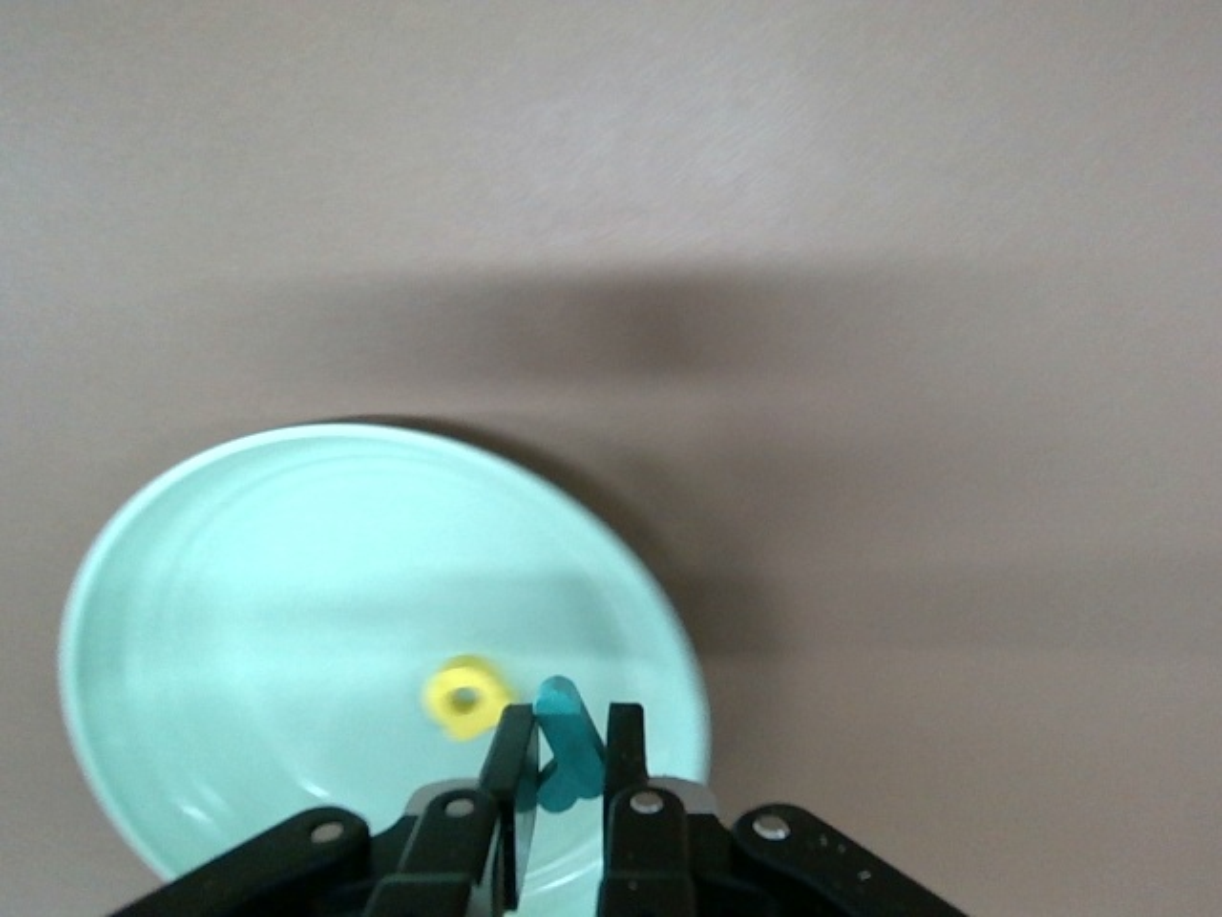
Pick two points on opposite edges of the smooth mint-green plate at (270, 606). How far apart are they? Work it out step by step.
Actual span ≈ 18.3 cm
Edges: (61, 683), (649, 575)
Span in the image = √((649 − 61)² + (683 − 575)²) = 598 px
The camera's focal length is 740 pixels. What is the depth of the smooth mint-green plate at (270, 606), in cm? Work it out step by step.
Depth = focal length × actual span / span in the image = 740 × 18.3 / 598 = 22.6 cm
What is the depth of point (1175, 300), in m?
0.20
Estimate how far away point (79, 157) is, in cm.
20.5
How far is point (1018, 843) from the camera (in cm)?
25.5
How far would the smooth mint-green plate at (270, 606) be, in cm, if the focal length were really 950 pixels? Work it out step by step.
Depth = focal length × actual span / span in the image = 950 × 18.3 / 598 = 29.1 cm
